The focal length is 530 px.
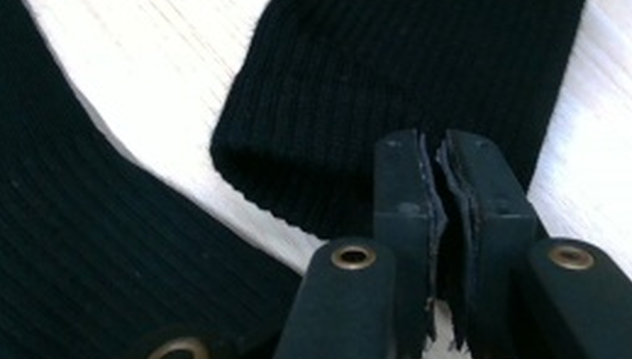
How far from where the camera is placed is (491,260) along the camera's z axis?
6.8 cm

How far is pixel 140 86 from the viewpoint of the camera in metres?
0.137

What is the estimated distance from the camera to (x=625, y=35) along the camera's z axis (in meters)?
0.123

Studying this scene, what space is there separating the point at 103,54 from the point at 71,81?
0.40 inches

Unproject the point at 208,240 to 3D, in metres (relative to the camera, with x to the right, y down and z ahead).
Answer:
(-0.023, 0.013, 0.119)

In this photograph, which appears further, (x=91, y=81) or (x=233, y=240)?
(x=91, y=81)

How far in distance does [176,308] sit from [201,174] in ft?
0.103

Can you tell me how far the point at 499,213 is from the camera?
0.068 meters

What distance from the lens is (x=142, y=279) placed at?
0.387 ft

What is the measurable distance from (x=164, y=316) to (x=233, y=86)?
5.0 cm

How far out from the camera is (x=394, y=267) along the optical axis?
0.216ft

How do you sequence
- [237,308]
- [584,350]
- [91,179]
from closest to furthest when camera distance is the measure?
[584,350], [237,308], [91,179]

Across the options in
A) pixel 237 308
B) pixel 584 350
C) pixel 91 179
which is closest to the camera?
pixel 584 350

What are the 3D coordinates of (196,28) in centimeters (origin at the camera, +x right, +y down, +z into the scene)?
(-3.0, -3.9, 13.9)

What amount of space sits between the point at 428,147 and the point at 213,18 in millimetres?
73

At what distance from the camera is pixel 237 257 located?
0.384 ft

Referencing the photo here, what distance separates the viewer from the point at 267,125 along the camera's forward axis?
101 millimetres

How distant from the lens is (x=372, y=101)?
0.100 metres

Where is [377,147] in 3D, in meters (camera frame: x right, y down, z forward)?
(0.011, -0.006, 0.092)

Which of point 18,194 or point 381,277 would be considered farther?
point 18,194

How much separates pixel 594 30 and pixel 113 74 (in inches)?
4.80

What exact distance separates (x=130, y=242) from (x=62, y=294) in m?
0.016

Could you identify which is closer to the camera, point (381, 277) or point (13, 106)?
point (381, 277)
